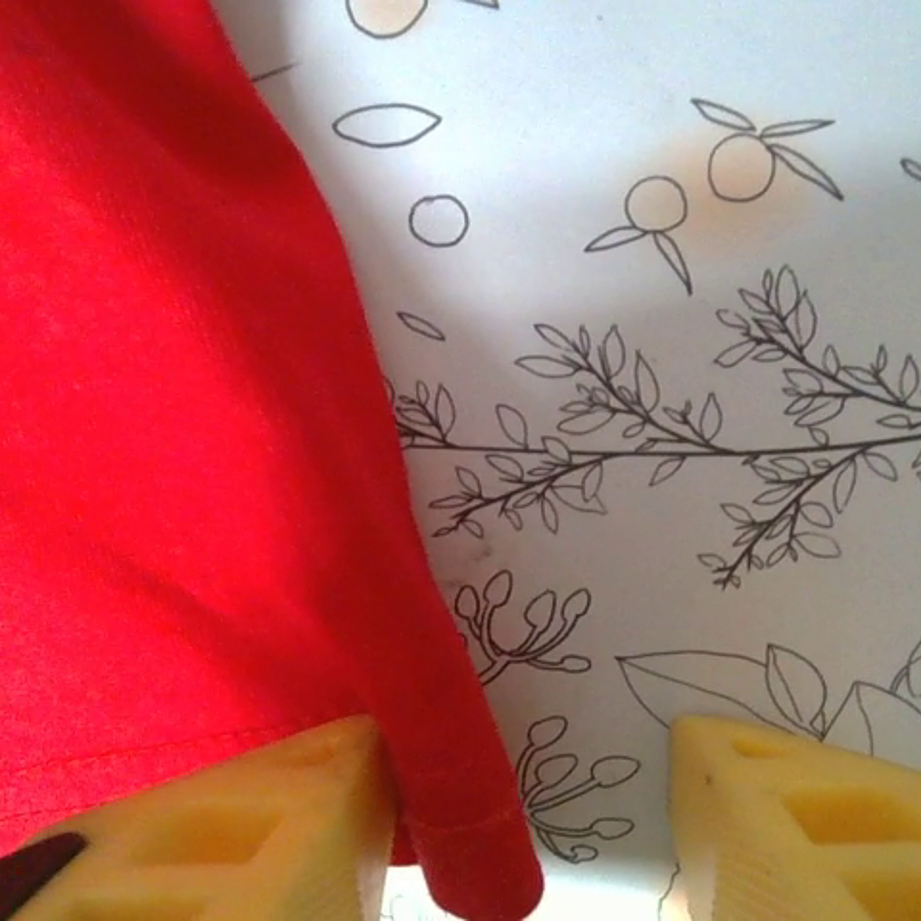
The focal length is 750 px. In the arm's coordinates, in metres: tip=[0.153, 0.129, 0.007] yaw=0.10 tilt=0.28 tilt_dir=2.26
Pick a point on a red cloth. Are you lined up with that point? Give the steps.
Red cloth: at (165, 566)
Where the gripper would land: (533, 745)
Offset right in the image ≈ -0.044 m
Offset up in the image ≈ 0.023 m
Image right, in the arm's axes = (cos(yaw), sin(yaw)) = (cos(0.10), sin(0.10)) = (0.995, 0.100)
Image up, in the arm's axes = (-sin(yaw), cos(yaw)) = (-0.100, 0.995)
Move = offset right * image right + offset up * image up = -0.044 * (0.995, 0.100) + 0.023 * (-0.100, 0.995) = (-0.046, 0.018) m
Target = tip + move = (0.153, 0.129) + (-0.046, 0.018) = (0.107, 0.147) m
Distance to move = sqrt((-0.046)^2 + 0.018^2) = 0.049 m
Lined up (within 0.02 m)? 0.049 >= 0.02, so no
